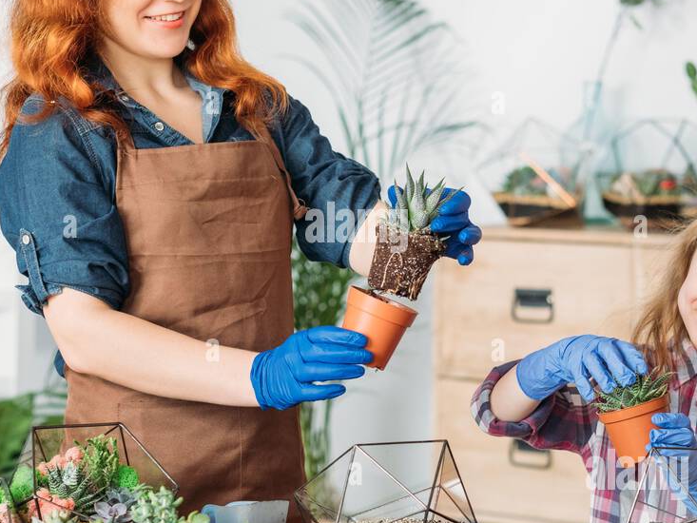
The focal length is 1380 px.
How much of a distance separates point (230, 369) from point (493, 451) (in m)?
2.14

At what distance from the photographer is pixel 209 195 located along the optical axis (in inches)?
78.2

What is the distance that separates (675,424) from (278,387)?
1.60 feet

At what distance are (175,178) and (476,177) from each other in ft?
8.37

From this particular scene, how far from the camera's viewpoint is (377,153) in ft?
14.7

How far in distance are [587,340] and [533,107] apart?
8.29 ft

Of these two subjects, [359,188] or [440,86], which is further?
[440,86]

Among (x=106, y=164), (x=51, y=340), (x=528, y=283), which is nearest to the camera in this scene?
(x=106, y=164)

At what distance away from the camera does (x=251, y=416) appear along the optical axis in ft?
6.63

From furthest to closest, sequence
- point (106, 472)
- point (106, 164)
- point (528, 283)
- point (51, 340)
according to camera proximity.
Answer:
1. point (51, 340)
2. point (528, 283)
3. point (106, 164)
4. point (106, 472)

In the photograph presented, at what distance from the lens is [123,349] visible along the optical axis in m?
1.80

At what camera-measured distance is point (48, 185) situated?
183cm

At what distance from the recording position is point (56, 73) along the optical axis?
6.26ft

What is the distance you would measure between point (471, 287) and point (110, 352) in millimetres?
2102

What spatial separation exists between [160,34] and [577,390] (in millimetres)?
823

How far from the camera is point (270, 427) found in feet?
6.75

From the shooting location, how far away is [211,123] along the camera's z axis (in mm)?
2030

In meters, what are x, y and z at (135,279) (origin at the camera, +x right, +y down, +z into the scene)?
(-0.30, 0.02, 1.95)

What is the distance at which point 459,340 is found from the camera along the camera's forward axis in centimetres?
384

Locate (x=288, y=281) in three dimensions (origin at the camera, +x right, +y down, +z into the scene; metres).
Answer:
(-0.09, 0.03, 2.15)

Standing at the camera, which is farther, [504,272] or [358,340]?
[504,272]

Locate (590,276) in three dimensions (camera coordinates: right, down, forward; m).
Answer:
(0.64, 0.04, 3.67)

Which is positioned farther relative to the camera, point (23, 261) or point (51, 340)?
point (51, 340)
